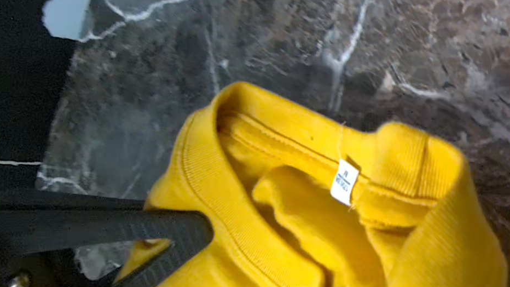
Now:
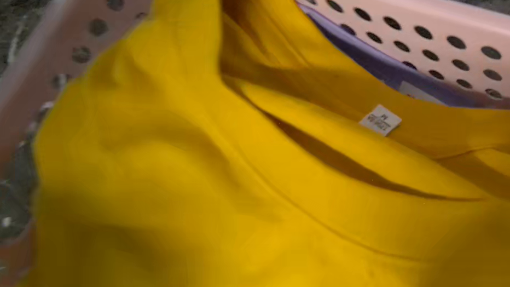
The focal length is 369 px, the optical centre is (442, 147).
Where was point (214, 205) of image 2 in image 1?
out of view
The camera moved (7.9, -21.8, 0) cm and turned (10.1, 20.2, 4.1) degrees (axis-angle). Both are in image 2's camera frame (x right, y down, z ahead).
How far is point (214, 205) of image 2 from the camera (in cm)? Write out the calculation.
Same point in image 1: out of view, so can't triangulate
Depth by eye ≈ 14.6 cm
